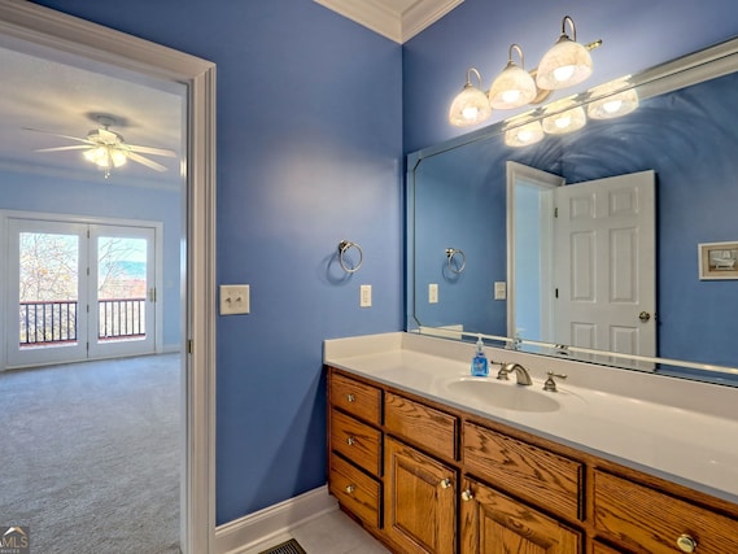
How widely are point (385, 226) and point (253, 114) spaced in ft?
2.97

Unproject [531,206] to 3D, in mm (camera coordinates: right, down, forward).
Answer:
(728, -316, 1680)

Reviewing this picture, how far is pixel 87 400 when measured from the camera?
3.52m

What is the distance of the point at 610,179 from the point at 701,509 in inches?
42.7

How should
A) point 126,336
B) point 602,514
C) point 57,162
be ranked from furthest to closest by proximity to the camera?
point 126,336
point 57,162
point 602,514

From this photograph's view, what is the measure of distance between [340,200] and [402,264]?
1.82 ft

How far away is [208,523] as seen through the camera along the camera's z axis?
1.52 m

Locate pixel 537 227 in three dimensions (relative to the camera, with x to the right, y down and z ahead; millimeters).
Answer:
(746, -219, 1657)

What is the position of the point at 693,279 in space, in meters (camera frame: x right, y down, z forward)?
(1.04, 0.01, 1.21)

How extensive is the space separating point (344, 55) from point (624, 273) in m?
1.71

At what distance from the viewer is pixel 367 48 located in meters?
2.08

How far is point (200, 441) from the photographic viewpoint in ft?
4.97

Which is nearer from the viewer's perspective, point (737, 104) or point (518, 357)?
point (737, 104)

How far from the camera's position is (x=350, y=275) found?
2.01 meters

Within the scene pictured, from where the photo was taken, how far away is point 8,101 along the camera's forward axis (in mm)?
2995

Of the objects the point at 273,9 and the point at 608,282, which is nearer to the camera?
the point at 608,282

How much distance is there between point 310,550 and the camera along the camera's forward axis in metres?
1.62

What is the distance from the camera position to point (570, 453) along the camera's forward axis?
3.20 feet

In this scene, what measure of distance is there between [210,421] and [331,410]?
0.58m

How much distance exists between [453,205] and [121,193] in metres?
5.28

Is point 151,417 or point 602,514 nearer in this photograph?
point 602,514

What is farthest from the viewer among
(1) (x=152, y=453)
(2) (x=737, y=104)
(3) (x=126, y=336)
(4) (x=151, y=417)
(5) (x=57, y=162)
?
(3) (x=126, y=336)

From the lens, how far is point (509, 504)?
111 cm
